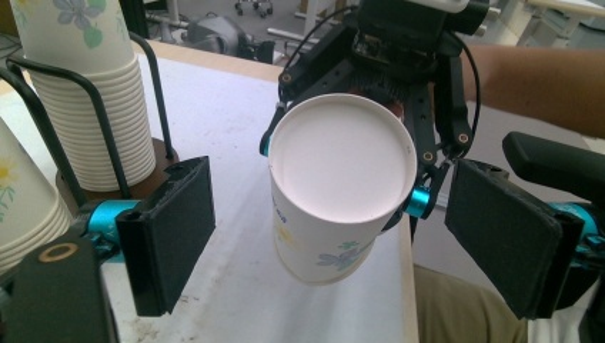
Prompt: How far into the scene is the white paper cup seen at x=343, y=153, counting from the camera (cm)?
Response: 11.5 cm.

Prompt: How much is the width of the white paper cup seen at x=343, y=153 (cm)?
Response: 5.0 cm.

